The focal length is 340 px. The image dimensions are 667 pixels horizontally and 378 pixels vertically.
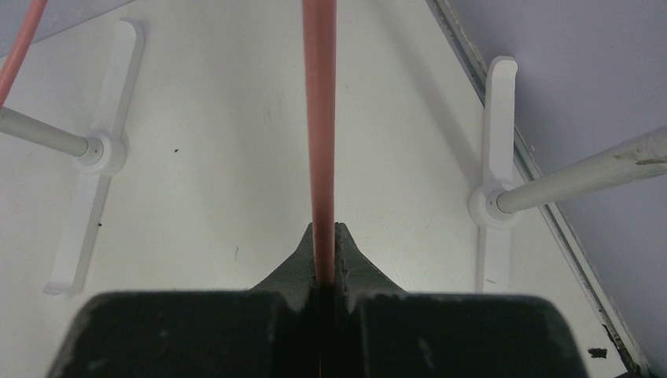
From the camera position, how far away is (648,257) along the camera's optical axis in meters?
0.352

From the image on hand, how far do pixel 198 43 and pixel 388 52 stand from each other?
26.2 cm

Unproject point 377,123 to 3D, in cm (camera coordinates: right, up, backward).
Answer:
(6.0, 8.7, -44.0)

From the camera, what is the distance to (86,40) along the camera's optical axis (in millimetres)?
481

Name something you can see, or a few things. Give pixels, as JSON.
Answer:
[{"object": "thin pink hanger bar", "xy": [320, 118]}]

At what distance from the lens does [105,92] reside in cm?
44.7

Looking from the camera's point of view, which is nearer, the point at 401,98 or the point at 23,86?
the point at 401,98

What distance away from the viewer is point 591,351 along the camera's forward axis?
38.9 cm

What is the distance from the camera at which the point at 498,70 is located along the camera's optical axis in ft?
1.372

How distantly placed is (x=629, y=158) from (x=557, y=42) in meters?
0.224

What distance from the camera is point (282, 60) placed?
0.460 m

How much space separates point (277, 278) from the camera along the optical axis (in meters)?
0.086

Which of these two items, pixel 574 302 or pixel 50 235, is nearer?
pixel 574 302

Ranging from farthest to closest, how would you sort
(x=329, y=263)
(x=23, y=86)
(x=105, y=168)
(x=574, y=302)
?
1. (x=23, y=86)
2. (x=105, y=168)
3. (x=574, y=302)
4. (x=329, y=263)

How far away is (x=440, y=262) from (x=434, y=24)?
12.45 inches

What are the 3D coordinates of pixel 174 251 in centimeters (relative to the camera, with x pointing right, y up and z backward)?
(-19.9, -7.7, -42.8)

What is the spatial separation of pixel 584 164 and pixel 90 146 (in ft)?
1.643

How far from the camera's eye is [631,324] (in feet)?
1.312
